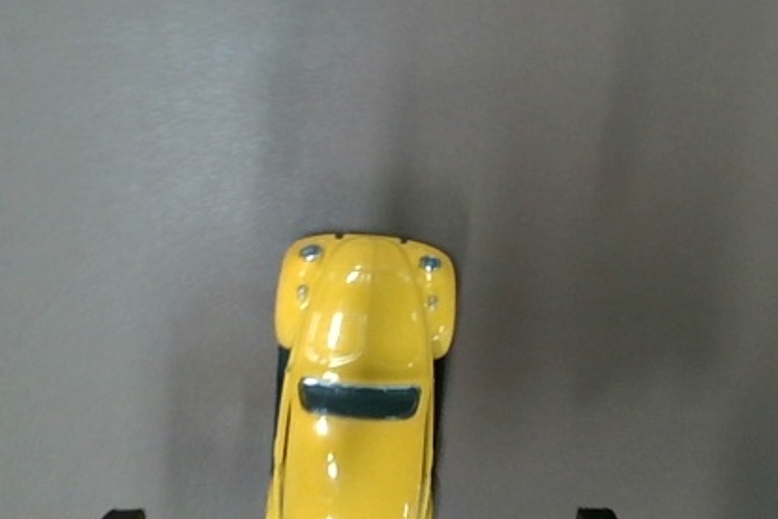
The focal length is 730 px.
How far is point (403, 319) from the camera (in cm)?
18.3
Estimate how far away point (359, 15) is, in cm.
19.4
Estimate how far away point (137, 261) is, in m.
0.200
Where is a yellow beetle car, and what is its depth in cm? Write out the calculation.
Position in the image: (368, 300)
Edge pixels: (275, 424), (434, 432)
Size in pixels = √((434 − 275)² + (432 − 424)²) = 159 px
True size ≈ 4.1 cm
Depth = focal length × true size ÷ size in pixels = 730 × 4.1 ÷ 159 = 18.8 cm
